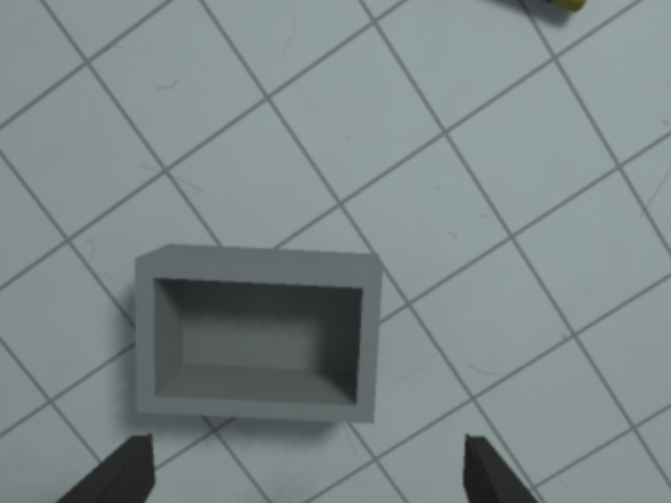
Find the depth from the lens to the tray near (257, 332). 9.5 in
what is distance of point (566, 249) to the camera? 9.2 in
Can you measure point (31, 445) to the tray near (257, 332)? 4.8 in
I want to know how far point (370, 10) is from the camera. 8.7 in
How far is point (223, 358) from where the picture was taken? 9.6 in
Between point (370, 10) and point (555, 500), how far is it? 9.3 in
